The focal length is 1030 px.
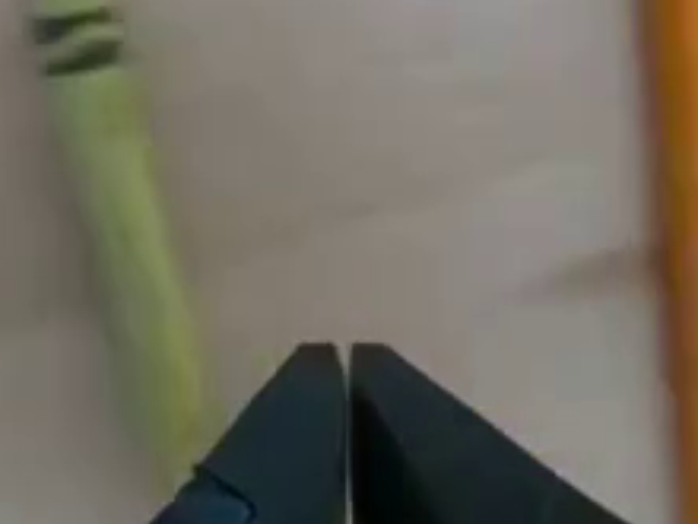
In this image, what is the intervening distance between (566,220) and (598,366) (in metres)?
0.02

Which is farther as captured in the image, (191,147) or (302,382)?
(191,147)

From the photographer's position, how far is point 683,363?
0.480 ft

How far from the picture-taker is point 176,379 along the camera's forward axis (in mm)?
127

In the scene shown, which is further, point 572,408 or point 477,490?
point 572,408

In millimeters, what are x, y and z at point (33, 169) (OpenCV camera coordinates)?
(-37, -11, 118)

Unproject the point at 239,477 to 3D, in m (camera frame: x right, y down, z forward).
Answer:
(-0.008, 0.016, 0.074)

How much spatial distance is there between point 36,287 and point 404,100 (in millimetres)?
51

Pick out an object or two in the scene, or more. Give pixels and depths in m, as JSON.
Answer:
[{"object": "orange pencil", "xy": [680, 87], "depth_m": 0.137}, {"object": "yellow-green crayon", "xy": [115, 192], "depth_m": 0.121}]

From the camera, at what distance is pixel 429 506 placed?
7.2cm

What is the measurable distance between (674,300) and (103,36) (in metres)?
0.08

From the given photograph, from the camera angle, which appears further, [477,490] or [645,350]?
[645,350]

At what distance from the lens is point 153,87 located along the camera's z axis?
120mm

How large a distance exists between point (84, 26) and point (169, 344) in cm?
4.0

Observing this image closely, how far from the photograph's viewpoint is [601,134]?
13.7cm

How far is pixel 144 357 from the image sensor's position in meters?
0.13

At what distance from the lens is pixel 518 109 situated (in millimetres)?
133

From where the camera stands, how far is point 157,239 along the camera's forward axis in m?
0.12
